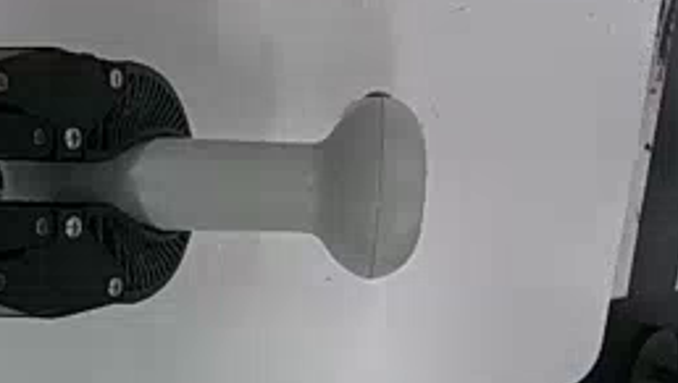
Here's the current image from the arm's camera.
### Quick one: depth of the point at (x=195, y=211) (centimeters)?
Close to 20.1 centimeters.

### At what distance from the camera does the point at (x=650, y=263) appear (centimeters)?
About 192.6 centimeters from the camera.

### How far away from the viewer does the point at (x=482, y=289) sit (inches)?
Roughly 15.4 inches from the viewpoint.

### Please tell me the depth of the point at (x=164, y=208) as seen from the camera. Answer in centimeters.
I'd estimate 19.9 centimeters.

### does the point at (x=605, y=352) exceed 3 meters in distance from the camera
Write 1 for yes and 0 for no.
0

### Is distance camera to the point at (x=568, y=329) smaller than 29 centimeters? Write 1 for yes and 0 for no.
0

